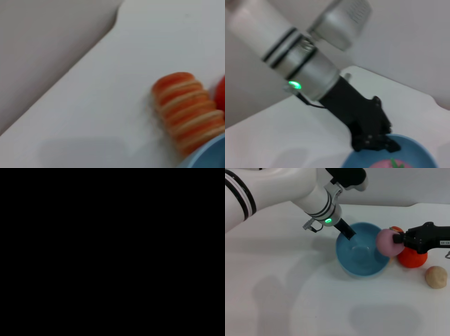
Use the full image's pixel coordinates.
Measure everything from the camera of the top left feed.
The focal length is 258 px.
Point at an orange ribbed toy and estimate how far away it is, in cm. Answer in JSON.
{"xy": [185, 112], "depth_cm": 27.8}
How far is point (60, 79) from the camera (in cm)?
36.5
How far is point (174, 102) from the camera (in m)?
0.285
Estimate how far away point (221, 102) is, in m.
0.294
